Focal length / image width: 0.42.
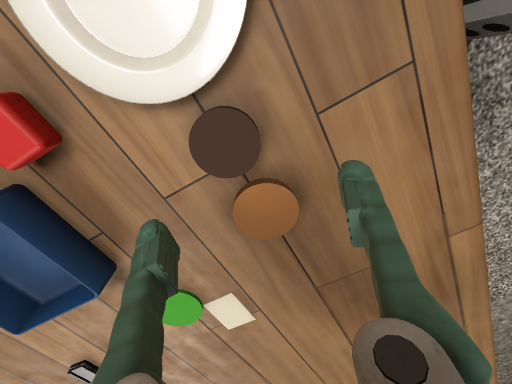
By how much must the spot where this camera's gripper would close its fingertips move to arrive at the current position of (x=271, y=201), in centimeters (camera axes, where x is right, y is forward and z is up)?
(1.8, 10.4, 0.1)

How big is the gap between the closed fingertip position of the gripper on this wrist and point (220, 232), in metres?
0.147

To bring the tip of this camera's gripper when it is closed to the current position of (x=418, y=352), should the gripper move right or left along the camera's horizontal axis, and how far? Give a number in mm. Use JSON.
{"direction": "right", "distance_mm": 34}

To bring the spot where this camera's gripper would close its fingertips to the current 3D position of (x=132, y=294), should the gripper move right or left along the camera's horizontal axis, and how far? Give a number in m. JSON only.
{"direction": "left", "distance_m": 0.048}

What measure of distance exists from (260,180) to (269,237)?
70 millimetres

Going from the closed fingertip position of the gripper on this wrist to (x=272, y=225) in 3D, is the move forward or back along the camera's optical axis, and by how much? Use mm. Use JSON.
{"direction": "forward", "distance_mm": 118}

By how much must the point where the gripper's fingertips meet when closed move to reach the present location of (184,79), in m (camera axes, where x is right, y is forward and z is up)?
(-0.056, 0.049, 0.102)

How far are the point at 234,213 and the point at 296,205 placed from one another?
6.7 cm

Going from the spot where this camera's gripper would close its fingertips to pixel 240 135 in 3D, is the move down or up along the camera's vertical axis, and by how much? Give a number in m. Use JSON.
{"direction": "up", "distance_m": 0.062}

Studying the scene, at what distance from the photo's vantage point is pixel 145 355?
0.072m

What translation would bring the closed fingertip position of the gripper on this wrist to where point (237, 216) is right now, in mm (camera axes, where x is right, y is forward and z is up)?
(-18, 111, -15)

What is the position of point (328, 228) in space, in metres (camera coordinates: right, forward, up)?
(0.088, 0.275, -0.044)

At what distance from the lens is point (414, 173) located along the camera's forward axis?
0.245m

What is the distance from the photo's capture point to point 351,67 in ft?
0.641

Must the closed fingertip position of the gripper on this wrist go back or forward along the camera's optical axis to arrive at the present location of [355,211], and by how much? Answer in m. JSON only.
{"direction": "back", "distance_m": 0.043}

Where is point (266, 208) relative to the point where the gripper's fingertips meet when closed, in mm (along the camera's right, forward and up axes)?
(13, 108, -6)

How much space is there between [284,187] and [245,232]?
0.228ft

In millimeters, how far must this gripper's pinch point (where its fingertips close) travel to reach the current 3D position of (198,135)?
105

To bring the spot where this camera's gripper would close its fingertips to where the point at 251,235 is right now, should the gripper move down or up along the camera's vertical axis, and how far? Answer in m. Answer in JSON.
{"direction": "down", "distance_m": 0.038}

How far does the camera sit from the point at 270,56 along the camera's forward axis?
0.622 ft
